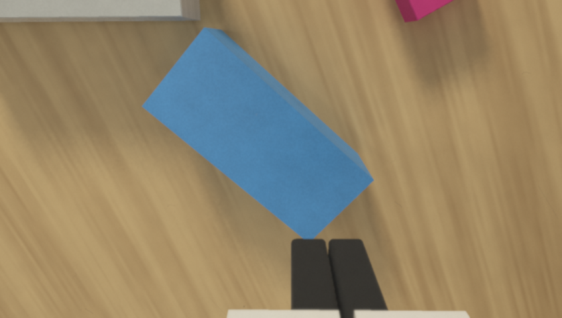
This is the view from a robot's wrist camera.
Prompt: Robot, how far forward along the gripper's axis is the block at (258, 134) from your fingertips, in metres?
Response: 0.046 m

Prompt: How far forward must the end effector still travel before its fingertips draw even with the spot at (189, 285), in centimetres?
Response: 8.0 cm

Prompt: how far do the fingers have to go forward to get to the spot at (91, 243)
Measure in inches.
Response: 3.2 in

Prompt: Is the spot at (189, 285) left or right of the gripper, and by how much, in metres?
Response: Left 0.060 m

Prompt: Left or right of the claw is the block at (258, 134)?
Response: Left

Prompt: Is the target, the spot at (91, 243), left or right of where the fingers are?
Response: Left

